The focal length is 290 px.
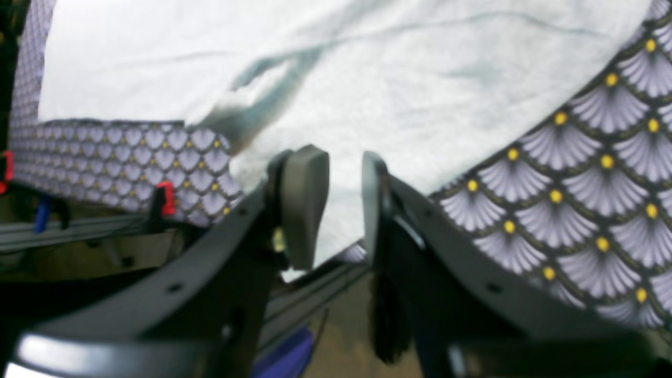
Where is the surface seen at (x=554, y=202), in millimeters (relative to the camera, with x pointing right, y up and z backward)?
(119, -7, -157)

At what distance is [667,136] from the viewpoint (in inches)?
5.27

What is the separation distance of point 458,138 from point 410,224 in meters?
0.124

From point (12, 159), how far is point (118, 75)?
380 mm

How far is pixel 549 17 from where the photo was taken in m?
0.153

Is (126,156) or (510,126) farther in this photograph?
(126,156)

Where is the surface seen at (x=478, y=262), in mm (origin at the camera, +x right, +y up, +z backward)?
(31, -16, -64)

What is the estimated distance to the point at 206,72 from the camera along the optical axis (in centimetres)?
29.5

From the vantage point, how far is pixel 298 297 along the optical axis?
0.386 metres

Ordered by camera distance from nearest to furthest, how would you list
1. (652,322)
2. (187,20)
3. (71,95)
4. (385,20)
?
(652,322)
(385,20)
(187,20)
(71,95)

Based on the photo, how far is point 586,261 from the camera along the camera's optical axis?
149mm

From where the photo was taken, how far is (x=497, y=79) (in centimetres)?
16.7

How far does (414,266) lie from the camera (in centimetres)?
7.7

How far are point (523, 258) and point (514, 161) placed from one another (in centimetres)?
5.5

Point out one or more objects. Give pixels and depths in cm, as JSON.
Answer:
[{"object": "shirt", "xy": [367, 78], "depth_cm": 21.3}]

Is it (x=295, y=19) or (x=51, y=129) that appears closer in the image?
(x=295, y=19)

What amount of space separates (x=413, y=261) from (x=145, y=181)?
0.369 metres

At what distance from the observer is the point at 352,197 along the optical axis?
20.6cm
